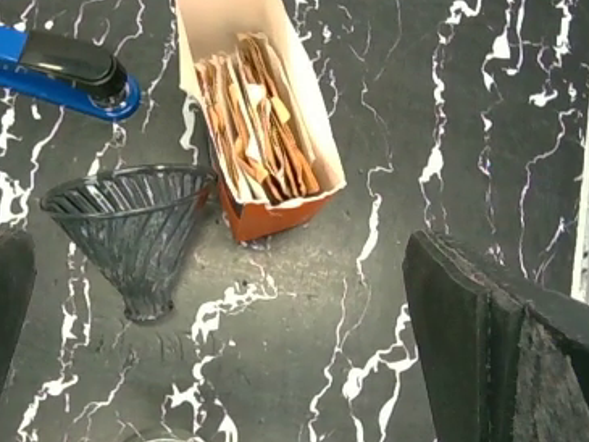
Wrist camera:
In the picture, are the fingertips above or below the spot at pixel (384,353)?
above

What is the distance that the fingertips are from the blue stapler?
28.6 cm

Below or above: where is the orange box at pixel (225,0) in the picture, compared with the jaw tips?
above

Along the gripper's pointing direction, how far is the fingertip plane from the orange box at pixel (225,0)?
21.5 cm

